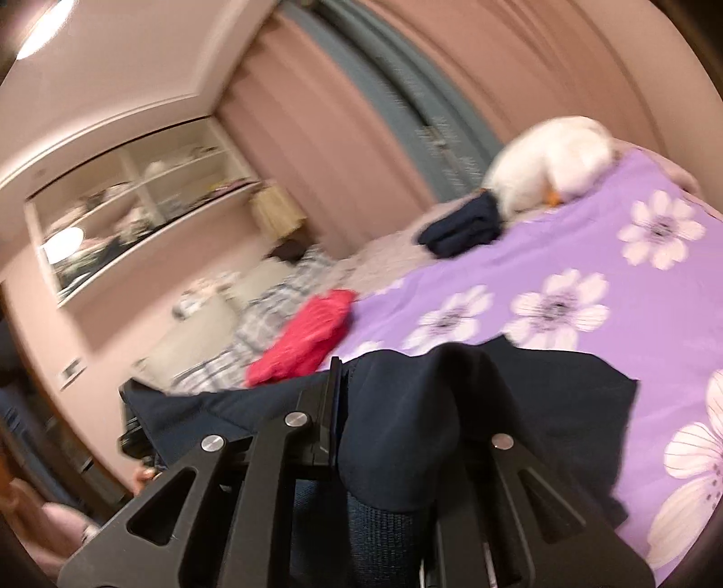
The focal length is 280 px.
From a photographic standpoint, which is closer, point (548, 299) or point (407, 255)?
point (548, 299)

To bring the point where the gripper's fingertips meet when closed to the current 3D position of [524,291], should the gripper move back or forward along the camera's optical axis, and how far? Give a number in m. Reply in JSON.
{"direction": "forward", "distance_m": 0.421}

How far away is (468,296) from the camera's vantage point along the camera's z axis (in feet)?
2.352

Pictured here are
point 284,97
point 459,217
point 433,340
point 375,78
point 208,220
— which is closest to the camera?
point 433,340

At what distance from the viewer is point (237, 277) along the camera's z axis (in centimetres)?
172.5

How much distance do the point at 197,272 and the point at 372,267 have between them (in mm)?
1204

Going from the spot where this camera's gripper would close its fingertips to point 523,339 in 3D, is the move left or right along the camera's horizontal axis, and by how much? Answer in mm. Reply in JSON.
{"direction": "right", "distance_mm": 300}

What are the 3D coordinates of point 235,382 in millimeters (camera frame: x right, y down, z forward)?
(-529, 381, 1082)

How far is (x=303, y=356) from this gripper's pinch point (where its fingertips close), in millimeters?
894

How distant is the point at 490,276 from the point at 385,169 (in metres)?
1.044

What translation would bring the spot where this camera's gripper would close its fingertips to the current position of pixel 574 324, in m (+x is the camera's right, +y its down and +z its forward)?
(0.364, 0.013, 0.235)

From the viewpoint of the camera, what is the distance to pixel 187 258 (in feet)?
5.444

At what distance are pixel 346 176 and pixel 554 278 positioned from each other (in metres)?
1.426

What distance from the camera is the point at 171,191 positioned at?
1.599 metres

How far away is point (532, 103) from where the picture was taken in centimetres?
88.1

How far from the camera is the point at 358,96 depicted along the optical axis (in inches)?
49.83

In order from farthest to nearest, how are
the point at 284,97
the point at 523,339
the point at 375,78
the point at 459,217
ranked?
the point at 284,97 > the point at 375,78 > the point at 459,217 > the point at 523,339

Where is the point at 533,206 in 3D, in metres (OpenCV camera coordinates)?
(0.548, -0.274, 0.711)

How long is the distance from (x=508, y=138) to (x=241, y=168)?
1821mm

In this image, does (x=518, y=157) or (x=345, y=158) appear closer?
(x=518, y=157)

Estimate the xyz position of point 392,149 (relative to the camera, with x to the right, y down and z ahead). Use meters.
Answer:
(0.189, -0.801, 1.377)

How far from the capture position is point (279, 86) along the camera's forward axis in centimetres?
141.0

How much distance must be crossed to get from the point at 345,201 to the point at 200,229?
3.512 ft

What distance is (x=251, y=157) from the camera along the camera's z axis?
6.098 ft

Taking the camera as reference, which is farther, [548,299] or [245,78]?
[245,78]

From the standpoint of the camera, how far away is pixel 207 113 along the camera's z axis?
67.48 inches

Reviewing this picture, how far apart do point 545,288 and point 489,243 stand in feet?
0.941
